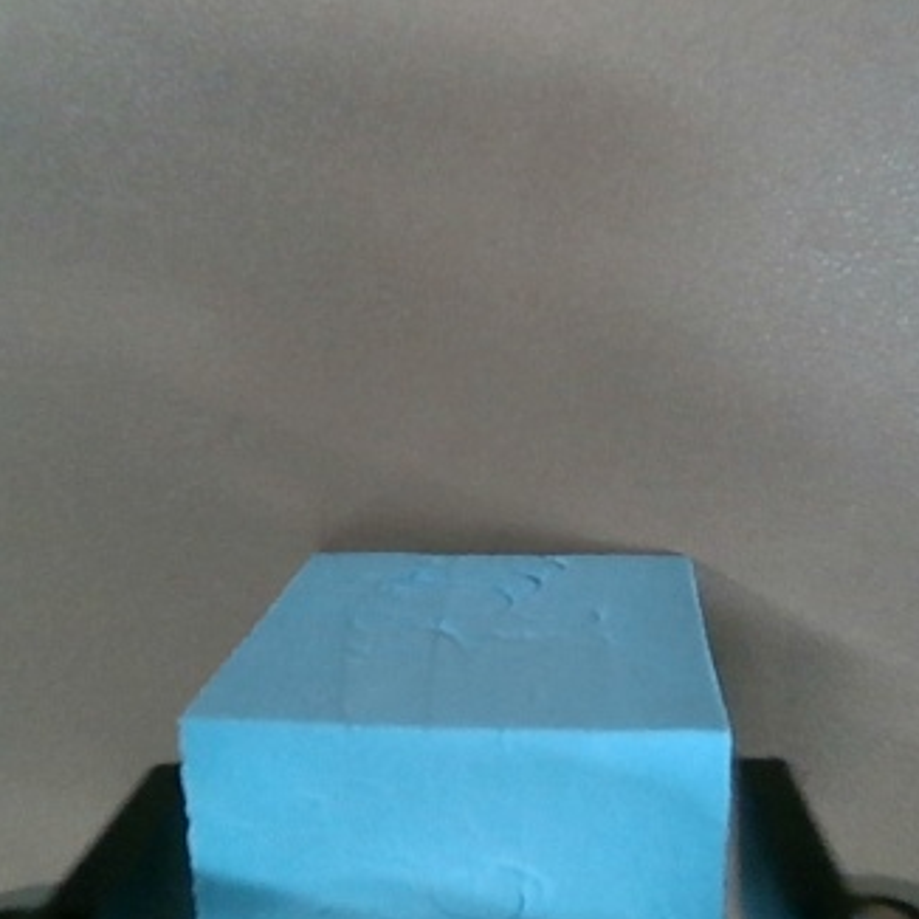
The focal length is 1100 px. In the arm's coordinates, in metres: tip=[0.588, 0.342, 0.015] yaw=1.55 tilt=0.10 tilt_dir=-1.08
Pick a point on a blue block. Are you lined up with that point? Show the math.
Blue block: pixel (455, 847)
Spot straight below the gripper: (470, 796)
Gap right in the image ≈ 0.005 m
Gap up in the image ≈ 0.019 m, ignoring height (the point only appears below the landing spot because of the viewpoint)
Image right, in the arm's axes = (cos(yaw), sin(yaw)) = (cos(1.55), sin(1.55)) = (0.021, 1.000)
Image up, in the arm's axes = (-sin(yaw), cos(yaw)) = (-1.000, 0.021)
Move = gap right × image right + gap up × image up = 0.005 × (0.021, 1.000) + 0.019 × (-1.000, 0.021) = (-0.019, 0.005) m
Target = tip + move = (0.588, 0.342) + (-0.019, 0.005) = (0.569, 0.347) m
Length of the move = √((-0.019)² + 0.005²) = 0.01965 m
Lined up (within 0.02 m)? 0.01965 < 0.02, so yes
